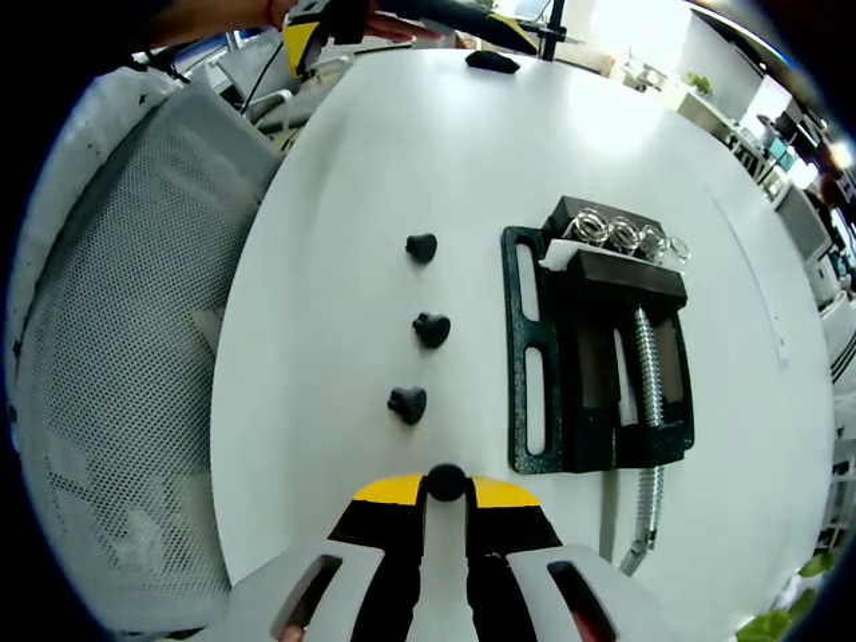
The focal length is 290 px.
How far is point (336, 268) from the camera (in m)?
0.171
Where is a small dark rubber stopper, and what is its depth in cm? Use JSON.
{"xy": [405, 401], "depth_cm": 13.2}
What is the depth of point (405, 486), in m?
0.093
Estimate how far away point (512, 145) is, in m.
0.220
